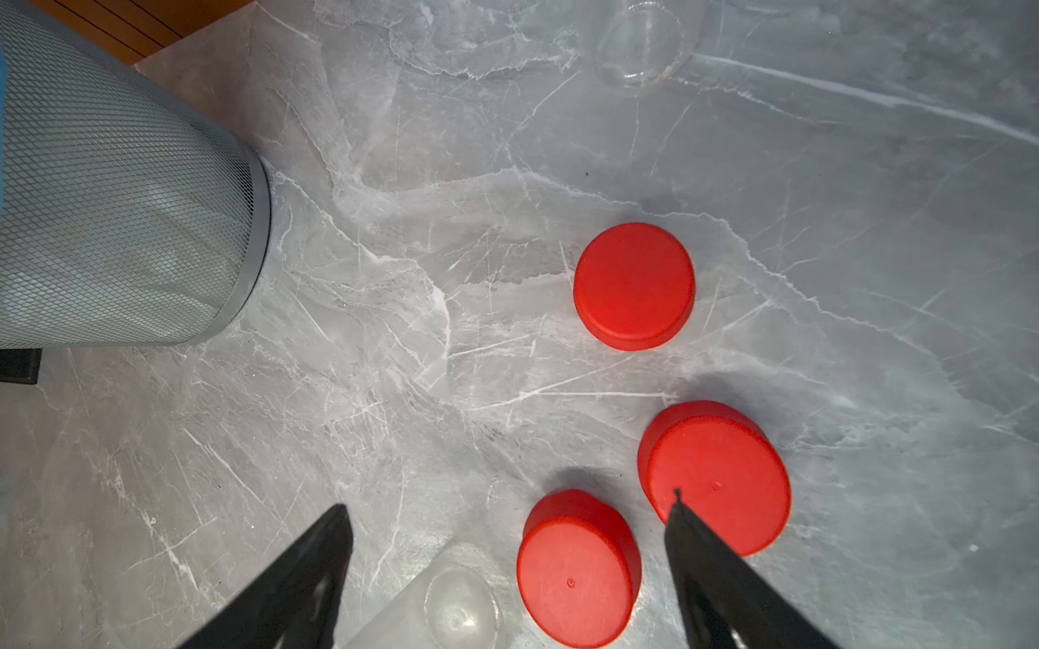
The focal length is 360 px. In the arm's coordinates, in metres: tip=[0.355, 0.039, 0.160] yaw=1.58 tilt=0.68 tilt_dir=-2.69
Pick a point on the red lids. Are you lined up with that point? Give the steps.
Red lids: pixel (633, 285)
Where the gripper would land if lowered vertically: (586, 434)
Error right in the image: about 0.033 m
Error up in the image: about 0.083 m
Image right, in the arm's axes = (cos(yaw), sin(yaw)) = (cos(1.58), sin(1.58)) = (-0.009, 1.000)
Image up, in the arm's axes = (-sin(yaw), cos(yaw)) = (-1.000, -0.009)
Move = error right * image right + error up * image up = 0.033 * (-0.009, 1.000) + 0.083 * (-1.000, -0.009) = (-0.083, 0.032) m
New position = tip + move = (0.355, 0.039) + (-0.083, 0.032) = (0.272, 0.071) m
Distance to move = sqrt((-0.083)^2 + 0.032^2) = 0.089 m
Lined up (within 0.02 m)? 0.089 >= 0.02, so no
